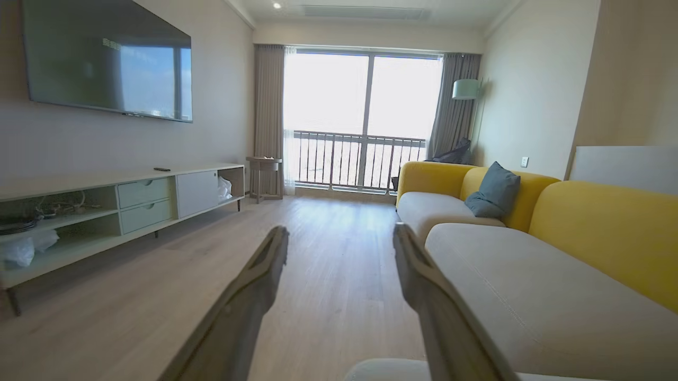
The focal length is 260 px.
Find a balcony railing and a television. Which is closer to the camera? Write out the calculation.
Balcony railing: at (349, 160), depth ~ 361.9 cm
Television: at (109, 53), depth ~ 146.8 cm
Depths: 146.8 < 361.9
Closer: television
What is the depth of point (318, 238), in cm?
210.6
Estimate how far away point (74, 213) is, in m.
1.25
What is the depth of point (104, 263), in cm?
150.1
